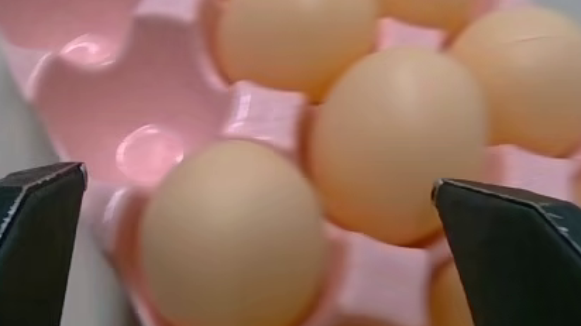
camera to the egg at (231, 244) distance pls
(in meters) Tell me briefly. Looking through the camera, the egg at (231, 244) is about 0.108 m away.
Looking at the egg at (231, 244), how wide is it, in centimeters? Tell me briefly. The egg at (231, 244) measures 4.1 cm across.
